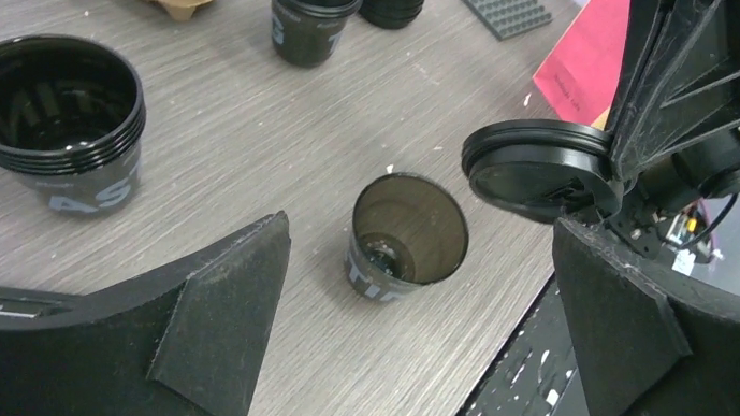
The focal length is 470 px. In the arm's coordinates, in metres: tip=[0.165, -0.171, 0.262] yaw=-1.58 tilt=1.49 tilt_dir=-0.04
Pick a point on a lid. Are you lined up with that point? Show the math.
Lid: pixel (533, 159)
Spot straight below the gripper: (302, 374)
Gap right in the picture ≈ 0.059 m
Gap up in the picture ≈ 0.052 m
Picture right, in the arm's axes = (cos(yaw), sin(yaw)) = (cos(-1.58), sin(-1.58)) = (-0.009, -1.000)
Picture up, in the arm's axes = (-sin(yaw), cos(yaw)) = (1.000, -0.009)
Move = gap right × picture right + gap up × picture up = 0.059 × (-0.009, -1.000) + 0.052 × (1.000, -0.009) = (0.051, -0.059) m
New position = tip + move = (0.165, -0.171) + (0.051, -0.059) = (0.216, -0.230) m
Length of the move = √(0.051² + (-0.059)²) = 0.078 m
Lined up (within 0.02 m)? 0.078 ≥ 0.02, so no
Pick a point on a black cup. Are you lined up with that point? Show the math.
Black cup: pixel (58, 106)
Spot straight below the gripper: (302, 374)
Gap right in the picture ≈ -0.200 m
Gap up in the picture ≈ 0.144 m
Picture right, in the arm's axes = (cos(yaw), sin(yaw)) = (cos(-1.58), sin(-1.58)) = (-0.009, -1.000)
Picture up, in the arm's axes = (-sin(yaw), cos(yaw)) = (1.000, -0.009)
Move = gap right × picture right + gap up × picture up = -0.200 × (-0.009, -1.000) + 0.144 × (1.000, -0.009) = (0.146, 0.199) m
New position = tip + move = (0.165, -0.171) + (0.146, 0.199) = (0.311, 0.028) m
Length of the move = √(0.146² + 0.199²) = 0.247 m
Lined up (within 0.02 m)? 0.247 ≥ 0.02, so no
